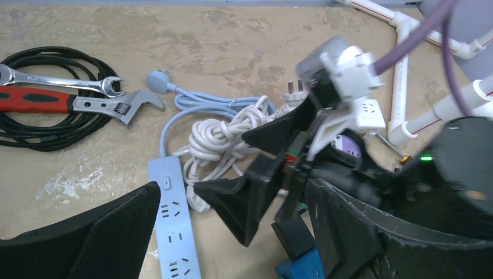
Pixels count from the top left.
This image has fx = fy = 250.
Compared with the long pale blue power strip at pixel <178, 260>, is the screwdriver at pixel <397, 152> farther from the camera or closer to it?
farther
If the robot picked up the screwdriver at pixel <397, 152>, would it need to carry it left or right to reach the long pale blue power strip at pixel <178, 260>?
left
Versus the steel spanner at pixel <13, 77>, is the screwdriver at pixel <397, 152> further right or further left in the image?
right
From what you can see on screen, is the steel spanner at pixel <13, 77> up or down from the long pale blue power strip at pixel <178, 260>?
up
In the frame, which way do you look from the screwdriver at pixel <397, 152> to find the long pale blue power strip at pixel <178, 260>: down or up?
down
